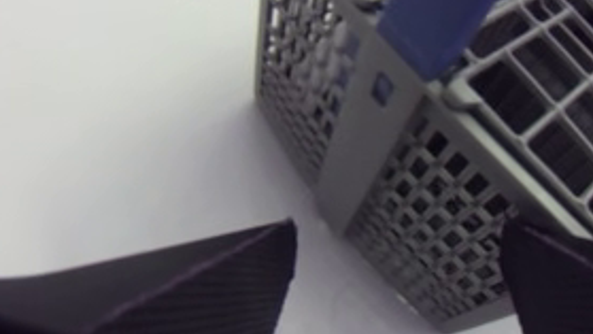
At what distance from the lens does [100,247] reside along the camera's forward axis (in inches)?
7.67

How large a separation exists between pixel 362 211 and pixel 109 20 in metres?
0.179

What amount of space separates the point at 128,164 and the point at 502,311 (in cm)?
16.6

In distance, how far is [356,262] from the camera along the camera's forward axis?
8.02 inches

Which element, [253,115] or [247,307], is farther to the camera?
[253,115]

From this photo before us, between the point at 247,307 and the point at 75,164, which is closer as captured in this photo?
the point at 247,307

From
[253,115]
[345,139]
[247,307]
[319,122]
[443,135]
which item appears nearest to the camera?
[247,307]

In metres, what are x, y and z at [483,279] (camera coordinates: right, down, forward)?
(0.053, 0.034, 0.130)

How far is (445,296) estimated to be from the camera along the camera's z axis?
0.159 metres

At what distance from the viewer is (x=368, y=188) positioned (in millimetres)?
144

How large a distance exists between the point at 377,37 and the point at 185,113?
0.466ft

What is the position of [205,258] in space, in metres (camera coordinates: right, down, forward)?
(-0.015, 0.015, 0.076)

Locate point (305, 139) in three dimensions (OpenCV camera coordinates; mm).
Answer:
(3, -11, 192)

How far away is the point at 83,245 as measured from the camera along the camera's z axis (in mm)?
194

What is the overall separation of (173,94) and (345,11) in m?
0.140

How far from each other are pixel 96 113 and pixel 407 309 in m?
0.169

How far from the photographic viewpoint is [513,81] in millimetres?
104

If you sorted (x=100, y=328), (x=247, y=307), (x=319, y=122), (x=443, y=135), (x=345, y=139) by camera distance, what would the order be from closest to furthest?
(x=100, y=328), (x=247, y=307), (x=443, y=135), (x=345, y=139), (x=319, y=122)

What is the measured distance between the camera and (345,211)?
0.172 meters

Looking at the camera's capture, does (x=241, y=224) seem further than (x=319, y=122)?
Yes

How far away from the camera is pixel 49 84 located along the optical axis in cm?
22.5

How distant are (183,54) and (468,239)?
0.577ft

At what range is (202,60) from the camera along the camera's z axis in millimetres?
240
